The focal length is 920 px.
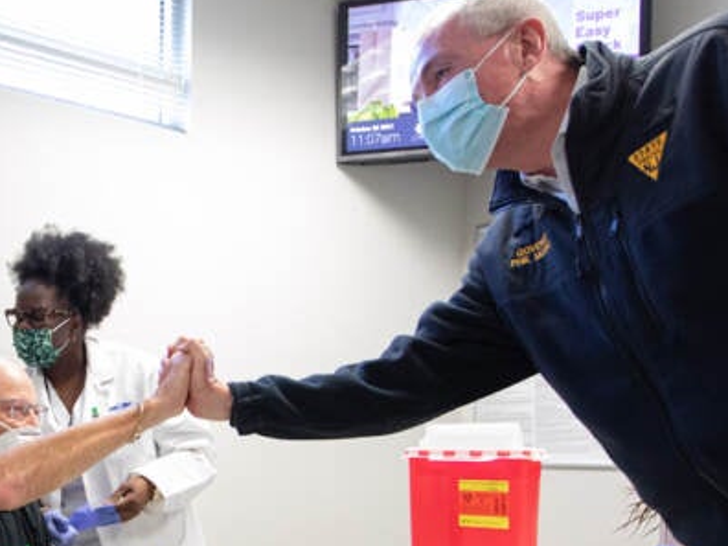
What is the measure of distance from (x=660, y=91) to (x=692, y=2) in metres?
2.73

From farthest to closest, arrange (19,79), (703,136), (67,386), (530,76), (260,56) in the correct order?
(260,56), (19,79), (67,386), (530,76), (703,136)

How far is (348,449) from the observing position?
12.4 feet

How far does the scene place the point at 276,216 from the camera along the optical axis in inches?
143

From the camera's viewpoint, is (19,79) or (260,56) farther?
(260,56)

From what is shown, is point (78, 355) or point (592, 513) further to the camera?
point (592, 513)

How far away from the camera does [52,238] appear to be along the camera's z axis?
2.60m

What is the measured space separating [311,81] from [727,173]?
277cm

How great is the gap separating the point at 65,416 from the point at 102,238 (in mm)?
808

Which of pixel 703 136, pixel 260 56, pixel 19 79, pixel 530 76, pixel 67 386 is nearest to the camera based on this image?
pixel 703 136

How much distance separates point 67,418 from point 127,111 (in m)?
1.25

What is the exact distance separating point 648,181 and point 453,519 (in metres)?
1.24

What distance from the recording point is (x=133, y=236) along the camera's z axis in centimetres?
311

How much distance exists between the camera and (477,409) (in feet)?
13.7

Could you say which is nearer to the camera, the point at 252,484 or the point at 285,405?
the point at 285,405

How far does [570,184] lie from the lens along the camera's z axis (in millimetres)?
1424

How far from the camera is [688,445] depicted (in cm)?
126

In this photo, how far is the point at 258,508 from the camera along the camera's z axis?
3401 millimetres

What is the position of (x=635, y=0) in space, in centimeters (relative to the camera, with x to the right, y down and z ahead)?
(101, -102, 363)

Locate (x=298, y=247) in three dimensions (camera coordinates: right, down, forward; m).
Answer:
(-0.27, -0.10, 3.71)

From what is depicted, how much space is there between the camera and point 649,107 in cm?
133

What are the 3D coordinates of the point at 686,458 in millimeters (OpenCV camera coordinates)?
(431, 251, 1282)

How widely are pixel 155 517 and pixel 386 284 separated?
6.28 ft
